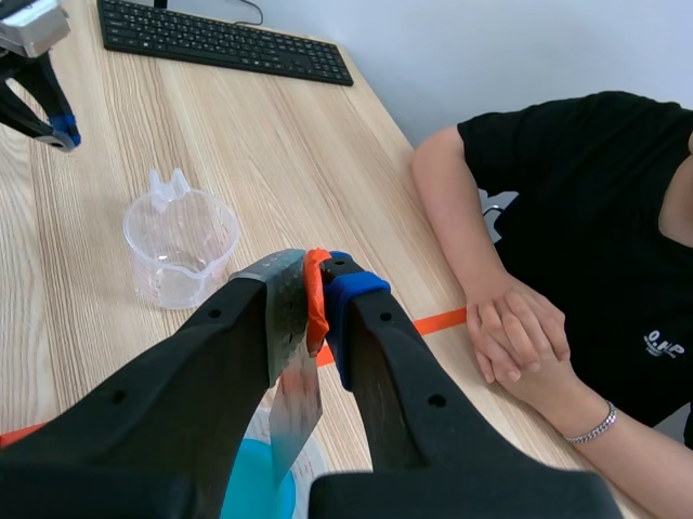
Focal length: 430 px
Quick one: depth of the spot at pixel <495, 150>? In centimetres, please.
62.4
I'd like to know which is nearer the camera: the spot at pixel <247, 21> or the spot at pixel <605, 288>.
spot at pixel <605, 288>
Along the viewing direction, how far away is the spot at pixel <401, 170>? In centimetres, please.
70.3
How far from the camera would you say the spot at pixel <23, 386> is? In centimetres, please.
32.1
